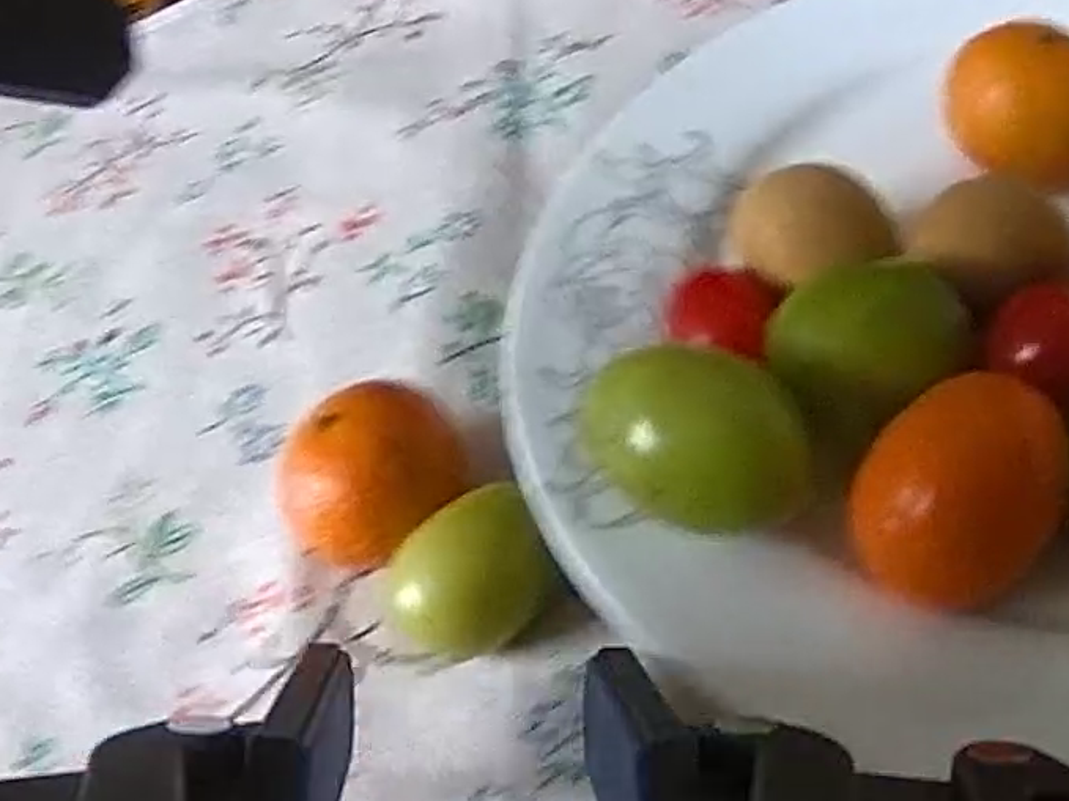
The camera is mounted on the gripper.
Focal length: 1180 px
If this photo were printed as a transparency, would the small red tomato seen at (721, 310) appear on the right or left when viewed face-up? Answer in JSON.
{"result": "right"}
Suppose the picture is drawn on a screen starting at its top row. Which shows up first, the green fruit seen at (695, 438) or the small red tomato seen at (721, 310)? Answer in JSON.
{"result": "the small red tomato"}
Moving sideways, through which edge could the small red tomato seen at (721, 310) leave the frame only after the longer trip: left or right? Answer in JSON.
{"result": "left"}
